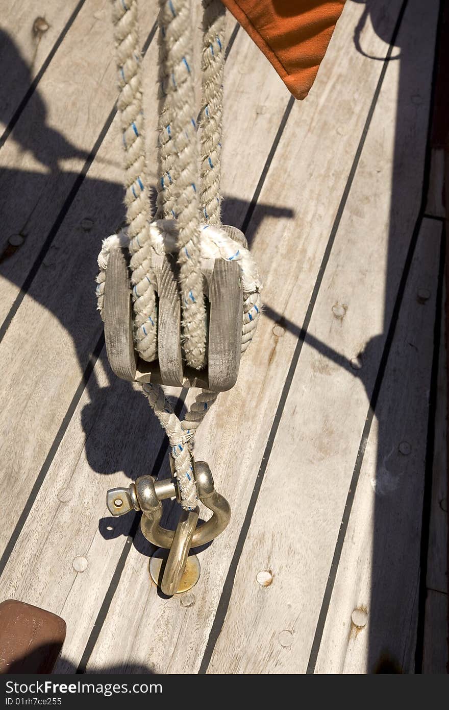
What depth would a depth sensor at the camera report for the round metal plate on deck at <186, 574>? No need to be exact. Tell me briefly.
Roughly 1.11 m from the viewpoint.

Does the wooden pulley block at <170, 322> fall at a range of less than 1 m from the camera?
Yes

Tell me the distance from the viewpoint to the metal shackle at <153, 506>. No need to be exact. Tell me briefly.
The camera is 0.99 m from the metal shackle at <153, 506>.

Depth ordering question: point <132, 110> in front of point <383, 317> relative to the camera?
Yes

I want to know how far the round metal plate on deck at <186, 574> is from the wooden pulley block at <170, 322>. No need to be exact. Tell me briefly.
The distance is about 0.39 m.

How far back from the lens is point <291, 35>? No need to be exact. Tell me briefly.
Looks like 0.89 m.

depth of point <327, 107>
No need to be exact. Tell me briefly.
Around 1.41 m.

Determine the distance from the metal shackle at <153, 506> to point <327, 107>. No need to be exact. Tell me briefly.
Best guess: 0.70 m.

